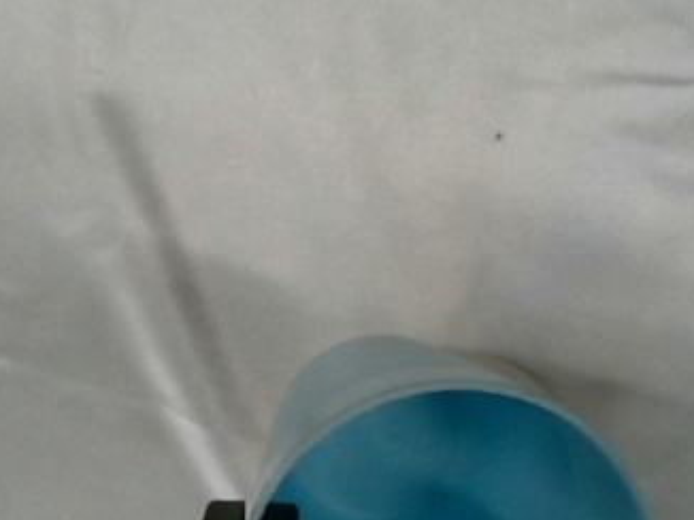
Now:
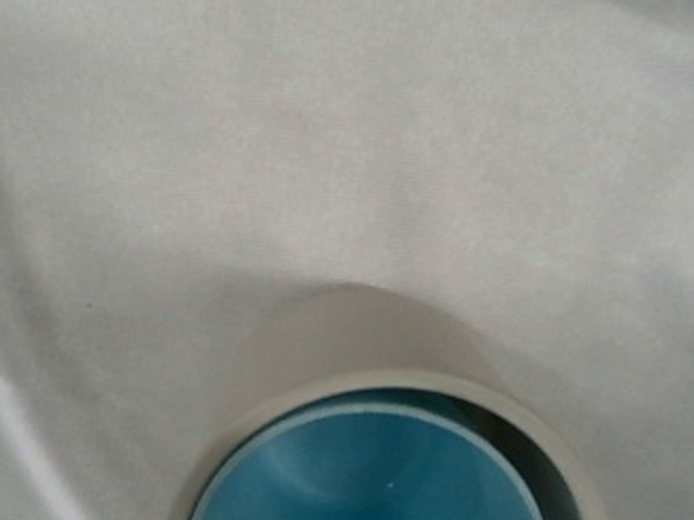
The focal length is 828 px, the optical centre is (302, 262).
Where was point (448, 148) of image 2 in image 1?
[515, 246]
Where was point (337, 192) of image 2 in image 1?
[436, 281]
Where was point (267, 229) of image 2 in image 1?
[386, 309]
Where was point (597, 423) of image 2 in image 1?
[636, 442]
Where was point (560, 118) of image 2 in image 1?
[596, 221]
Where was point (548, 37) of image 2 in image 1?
[583, 164]
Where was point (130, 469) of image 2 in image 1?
hidden
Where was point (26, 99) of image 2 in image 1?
[213, 225]
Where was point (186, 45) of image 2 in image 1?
[325, 183]
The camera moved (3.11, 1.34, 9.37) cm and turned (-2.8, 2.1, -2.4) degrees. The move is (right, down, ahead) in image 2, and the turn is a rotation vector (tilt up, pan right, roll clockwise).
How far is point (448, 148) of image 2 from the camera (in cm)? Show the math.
Same point in image 1: (515, 246)
Lens distortion: small
Without the rotation = (515, 246) rotated by (2.8, -2.1, 2.4) degrees = (485, 214)
Disparity in y = 214 - 148 = 66 px
Pixels from centre = 214 - 262 = -48 px
Depth = (focal length * move down - pixels from centre * move ahead) / disparity = (828 * 1.34 - (-48) * 9.37) / 66 = (1109.52 - (-449.76)) / 66 = 1559.28 / 66 = 23.6 cm
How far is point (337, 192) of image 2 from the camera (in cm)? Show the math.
Same point in image 1: (436, 281)
Lens distortion: small
Without the rotation = (436, 281) rotated by (2.8, -2.1, 2.4) degrees = (405, 245)
Disparity in x = 405 - 337 = 68 px
Pixels from centre = 405 - 302 = 103 px
Depth = (focal length * move right - pixels from centre * move ahead) / disparity = (828 * 3.11 - 103 * 9.37) / 68 = (2575.08 - 965.11) / 68 = 1609.97 / 68 = 23.7 cm
